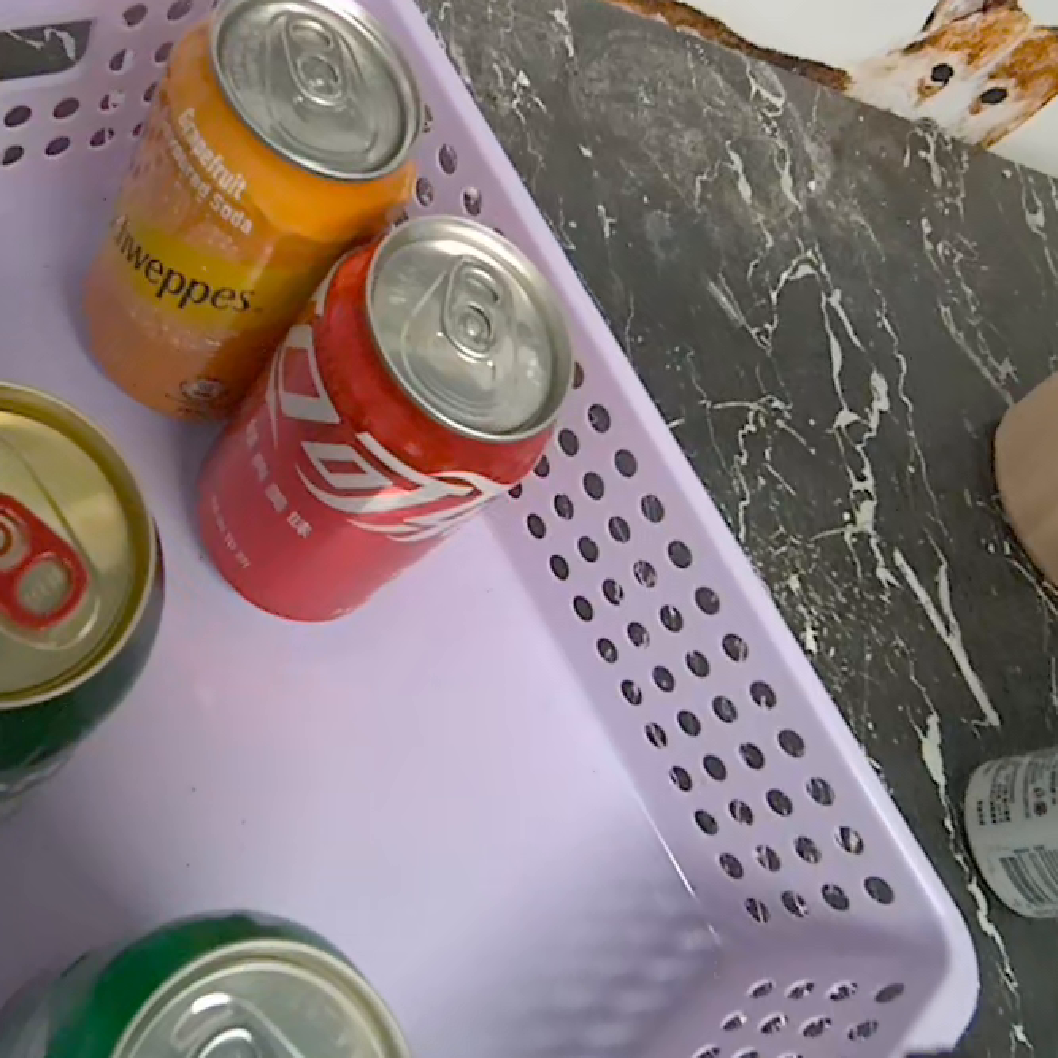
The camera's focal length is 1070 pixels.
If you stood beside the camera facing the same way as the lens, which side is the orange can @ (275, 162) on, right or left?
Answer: left
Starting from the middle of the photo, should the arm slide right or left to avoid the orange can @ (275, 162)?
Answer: right
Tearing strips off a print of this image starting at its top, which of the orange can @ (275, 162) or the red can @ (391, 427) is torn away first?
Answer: the orange can
